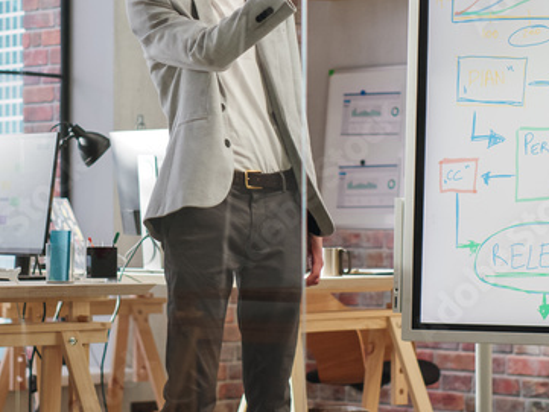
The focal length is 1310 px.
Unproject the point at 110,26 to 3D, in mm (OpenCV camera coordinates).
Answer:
(-457, -500, 3617)

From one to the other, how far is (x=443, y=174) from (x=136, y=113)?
0.94 meters

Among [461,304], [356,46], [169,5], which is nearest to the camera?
[461,304]

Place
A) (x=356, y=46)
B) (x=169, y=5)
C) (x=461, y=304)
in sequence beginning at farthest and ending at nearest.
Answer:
(x=356, y=46), (x=169, y=5), (x=461, y=304)

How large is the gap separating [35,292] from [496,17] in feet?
4.54

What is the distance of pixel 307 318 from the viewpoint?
400cm

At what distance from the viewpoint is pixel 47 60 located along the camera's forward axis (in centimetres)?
360

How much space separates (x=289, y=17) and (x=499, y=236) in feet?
2.69

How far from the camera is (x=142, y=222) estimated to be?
3.50 meters

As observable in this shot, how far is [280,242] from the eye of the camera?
3.49 metres

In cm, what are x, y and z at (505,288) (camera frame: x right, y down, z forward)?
(50, 18, 295)

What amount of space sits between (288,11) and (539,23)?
0.63 metres

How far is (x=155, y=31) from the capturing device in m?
3.52

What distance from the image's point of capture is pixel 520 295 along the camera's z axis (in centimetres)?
294

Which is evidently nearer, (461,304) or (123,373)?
(461,304)

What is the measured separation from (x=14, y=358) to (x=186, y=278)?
1.65ft

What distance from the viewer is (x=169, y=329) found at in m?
3.54

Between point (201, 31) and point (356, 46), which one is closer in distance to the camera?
point (201, 31)

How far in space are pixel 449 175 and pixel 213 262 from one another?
0.73 meters

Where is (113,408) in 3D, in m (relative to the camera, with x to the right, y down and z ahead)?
(-0.43, 0.54, 3.52)

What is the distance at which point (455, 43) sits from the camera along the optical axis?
3.01m

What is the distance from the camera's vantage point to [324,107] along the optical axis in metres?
4.10

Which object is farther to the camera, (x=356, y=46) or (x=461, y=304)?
(x=356, y=46)
